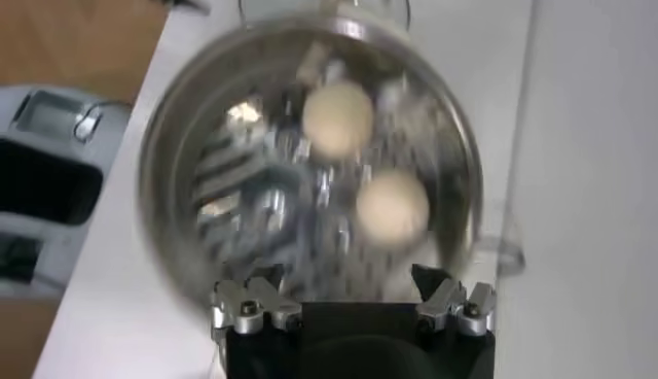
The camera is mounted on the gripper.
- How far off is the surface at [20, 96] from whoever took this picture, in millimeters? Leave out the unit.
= 940
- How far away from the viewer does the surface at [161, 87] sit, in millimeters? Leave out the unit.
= 491
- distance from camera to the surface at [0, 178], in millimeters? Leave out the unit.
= 746
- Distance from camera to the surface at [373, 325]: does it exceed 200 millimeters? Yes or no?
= No
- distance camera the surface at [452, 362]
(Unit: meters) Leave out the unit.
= 0.129
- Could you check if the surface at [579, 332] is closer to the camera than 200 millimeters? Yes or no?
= No
